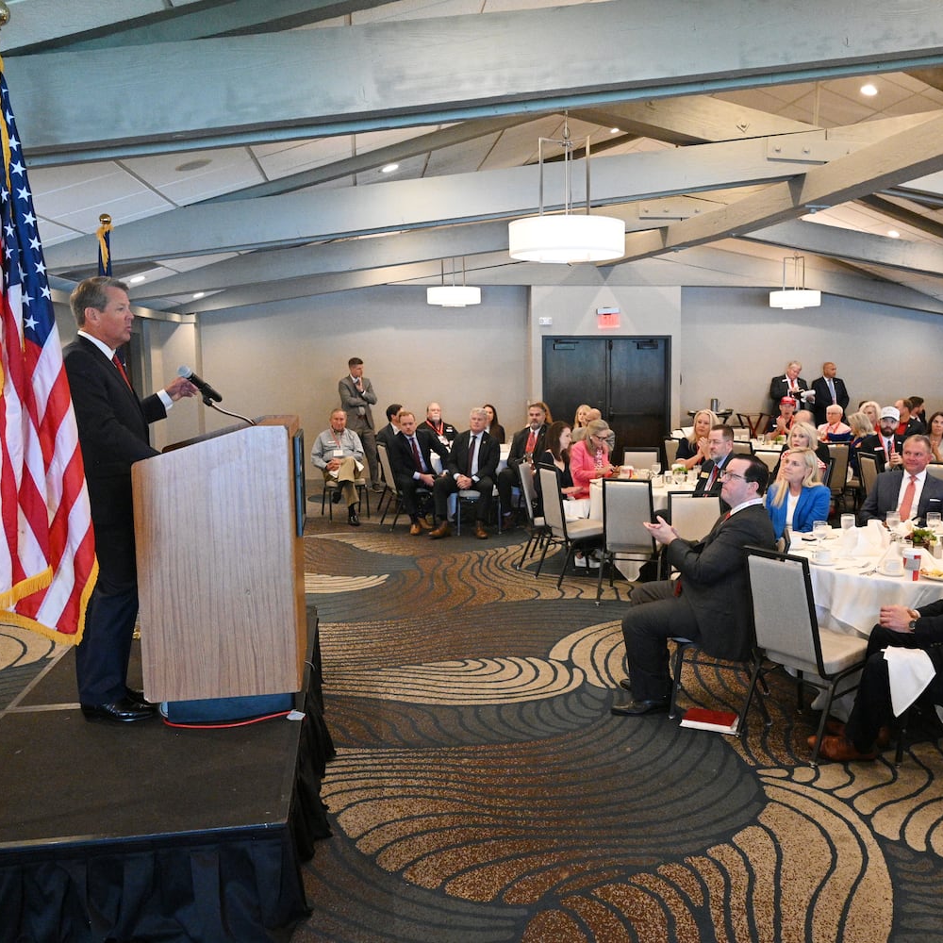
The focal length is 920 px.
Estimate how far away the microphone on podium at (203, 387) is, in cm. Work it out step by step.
Endpoints: (180, 366), (218, 402)
Physical size ≈ 20.4 cm
Apparent size = √((218 − 180)² + (402 − 366)²) = 52 px
Distance from the camera = focal length × physical size / apparent size = 920 × 20.4 / 52 = 360.9 cm
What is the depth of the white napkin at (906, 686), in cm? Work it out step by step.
Endpoints: (898, 646), (898, 717)
Physical size ≈ 30.3 cm
Apparent size = 717 − 646 = 71 px
Distance from the camera = focal length × physical size / apparent size = 920 × 30.3 / 71 = 392.6 cm
